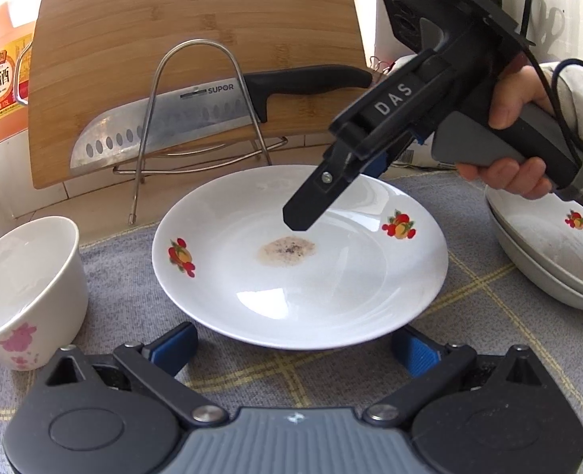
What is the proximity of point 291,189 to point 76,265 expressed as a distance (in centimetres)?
17.3

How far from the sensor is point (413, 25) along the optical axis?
0.151 m

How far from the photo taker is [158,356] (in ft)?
0.314

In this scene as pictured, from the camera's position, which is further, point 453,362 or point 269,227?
point 269,227

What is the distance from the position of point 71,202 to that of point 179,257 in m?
0.240

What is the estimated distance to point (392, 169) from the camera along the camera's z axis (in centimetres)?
34.5

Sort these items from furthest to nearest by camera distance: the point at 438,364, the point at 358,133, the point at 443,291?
the point at 443,291
the point at 358,133
the point at 438,364

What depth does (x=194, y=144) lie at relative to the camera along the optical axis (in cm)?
24.6

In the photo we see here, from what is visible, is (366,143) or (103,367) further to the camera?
(366,143)

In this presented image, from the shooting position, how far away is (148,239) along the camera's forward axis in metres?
0.222

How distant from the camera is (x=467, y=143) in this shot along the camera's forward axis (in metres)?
0.152

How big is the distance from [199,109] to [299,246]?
0.481 ft

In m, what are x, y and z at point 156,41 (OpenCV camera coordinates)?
(-0.124, -0.184, 0.212)

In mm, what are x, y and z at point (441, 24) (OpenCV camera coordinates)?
(81, -119, 117)

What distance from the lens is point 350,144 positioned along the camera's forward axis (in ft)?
0.384

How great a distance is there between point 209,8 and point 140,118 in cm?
13.2

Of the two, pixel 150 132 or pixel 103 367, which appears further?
pixel 150 132

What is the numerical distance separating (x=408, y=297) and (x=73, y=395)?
147 millimetres

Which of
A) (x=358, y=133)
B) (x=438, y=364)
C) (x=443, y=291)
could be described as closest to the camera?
(x=438, y=364)

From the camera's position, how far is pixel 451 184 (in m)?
0.312

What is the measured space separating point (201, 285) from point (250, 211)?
83 mm

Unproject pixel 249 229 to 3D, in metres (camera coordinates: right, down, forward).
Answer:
(-0.031, -0.005, 0.219)

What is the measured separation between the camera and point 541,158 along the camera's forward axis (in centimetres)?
13.2
